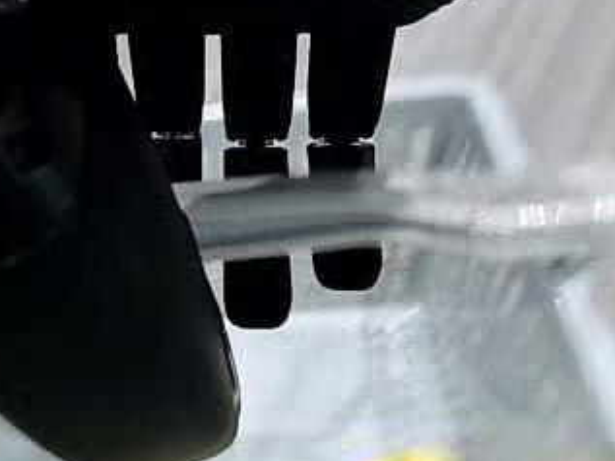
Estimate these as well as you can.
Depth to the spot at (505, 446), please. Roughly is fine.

Close to 0.31 m.

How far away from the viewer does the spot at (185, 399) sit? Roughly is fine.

0.07 m from the camera.

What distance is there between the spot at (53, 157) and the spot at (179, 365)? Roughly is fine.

Around 0.03 m.

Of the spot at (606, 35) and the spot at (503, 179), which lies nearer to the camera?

The spot at (503, 179) is closest.

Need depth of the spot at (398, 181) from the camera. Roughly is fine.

Roughly 0.11 m.

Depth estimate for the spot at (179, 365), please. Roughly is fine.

Around 0.06 m.

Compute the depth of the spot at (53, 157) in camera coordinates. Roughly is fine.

Maybe 0.04 m.

